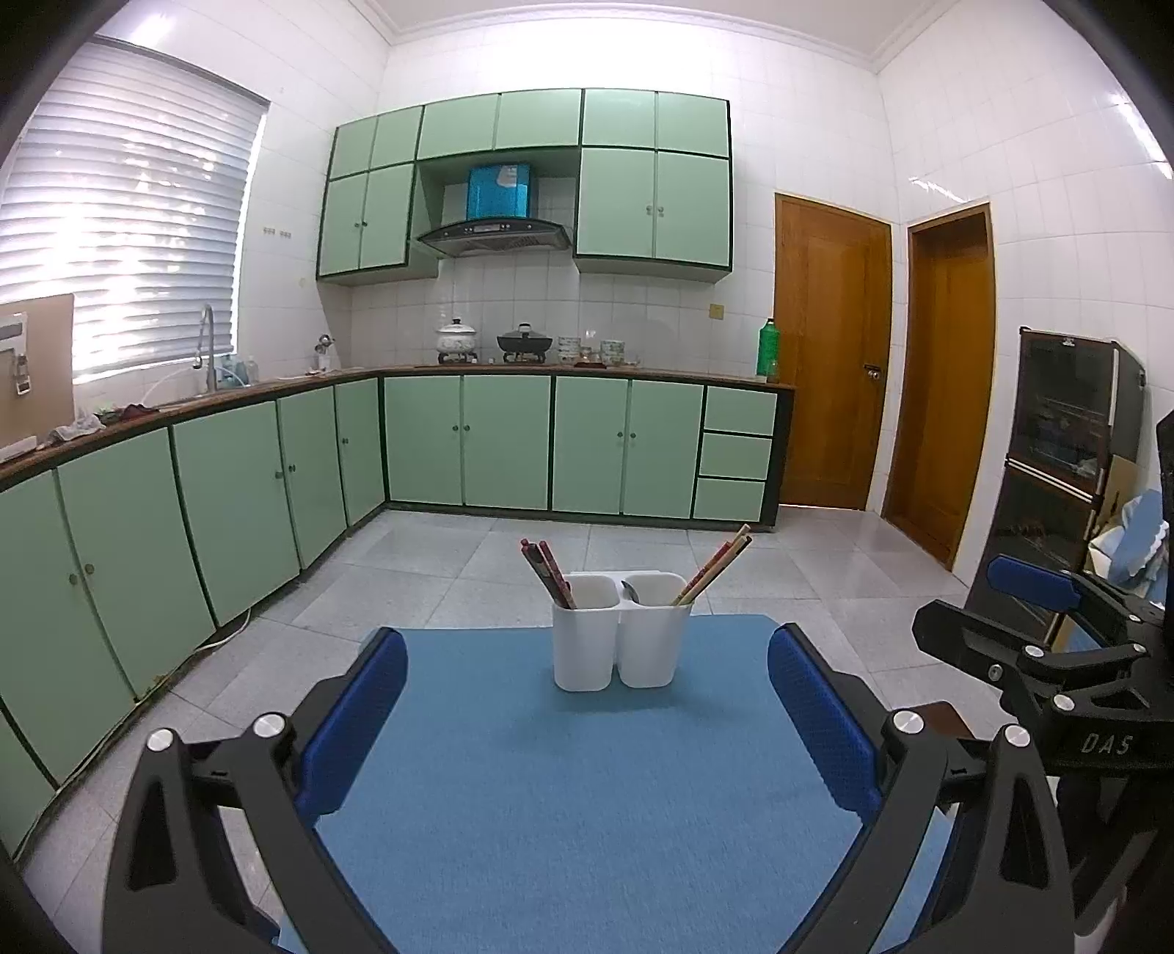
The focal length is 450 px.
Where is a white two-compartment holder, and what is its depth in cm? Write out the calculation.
Position in the image: (637, 634)
Edge pixels: (552, 632), (683, 629)
Apparent span = sqrt((683 - 552)^2 + (632 - 629)^2) = 131 px
Physical span ≈ 13.9 cm
Depth = focal length * physical span / apparent span = 450 * 13.9 / 131 = 47.7 cm
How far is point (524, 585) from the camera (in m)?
1.670
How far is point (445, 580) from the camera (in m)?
1.668
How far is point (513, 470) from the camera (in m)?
2.227
